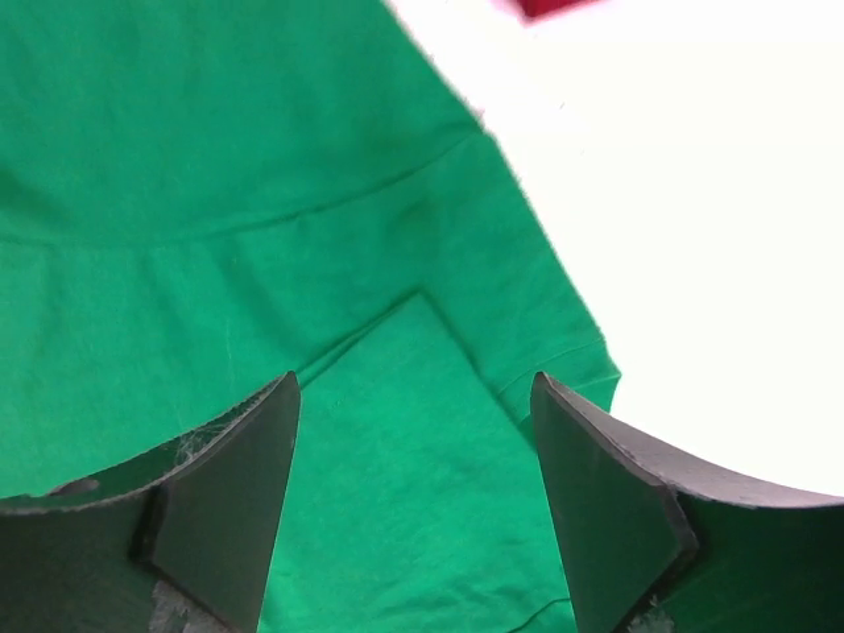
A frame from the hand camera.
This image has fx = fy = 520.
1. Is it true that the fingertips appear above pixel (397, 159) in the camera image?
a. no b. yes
a
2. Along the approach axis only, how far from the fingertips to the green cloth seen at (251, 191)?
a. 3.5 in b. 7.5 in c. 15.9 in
a
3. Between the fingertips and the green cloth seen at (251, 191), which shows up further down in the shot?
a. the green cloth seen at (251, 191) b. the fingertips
b
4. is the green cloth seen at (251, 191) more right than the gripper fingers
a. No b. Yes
a
